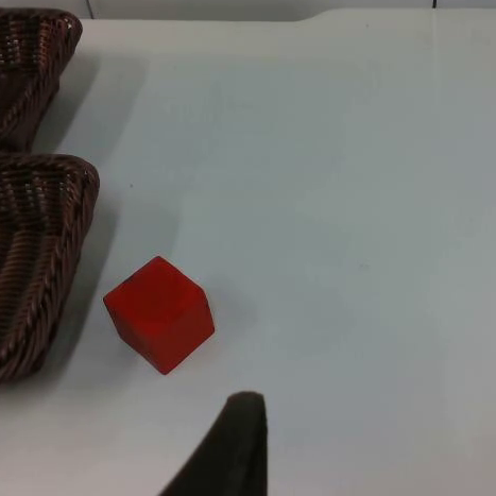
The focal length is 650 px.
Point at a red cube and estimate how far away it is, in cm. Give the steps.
Location: (159, 310)
Edge pixels: (130, 277), (192, 349)
Apparent span = √((192 - 130)² + (349 - 277)²) = 95 px
Actual span ≈ 6.5 cm
Depth = focal length × actual span / apparent span = 650 × 6.5 / 95 = 44.5 cm
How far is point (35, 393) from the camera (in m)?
0.436
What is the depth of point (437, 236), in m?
0.508
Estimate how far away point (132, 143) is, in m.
0.596
